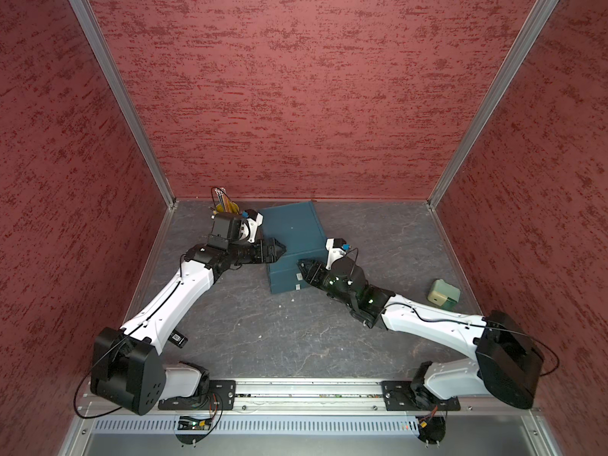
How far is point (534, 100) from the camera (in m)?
0.761
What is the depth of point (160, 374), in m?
0.443
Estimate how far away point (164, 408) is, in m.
0.732
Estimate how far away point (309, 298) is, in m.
0.938
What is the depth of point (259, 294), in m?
0.949
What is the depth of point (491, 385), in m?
0.457
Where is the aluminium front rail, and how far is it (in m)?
(269, 417), 0.724 m
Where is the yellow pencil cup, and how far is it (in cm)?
(231, 207), 106.7 cm
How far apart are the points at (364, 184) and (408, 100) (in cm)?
37.8
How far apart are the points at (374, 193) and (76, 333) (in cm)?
116.9
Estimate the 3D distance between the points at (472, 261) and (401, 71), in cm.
71.3
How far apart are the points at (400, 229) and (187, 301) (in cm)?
91.4
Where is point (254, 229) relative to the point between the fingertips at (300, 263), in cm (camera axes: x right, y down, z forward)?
-12.5, -10.0, -6.9
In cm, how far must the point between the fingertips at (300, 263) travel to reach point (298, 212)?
17.9
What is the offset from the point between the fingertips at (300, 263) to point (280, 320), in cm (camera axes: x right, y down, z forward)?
-6.0, 19.6, 8.4
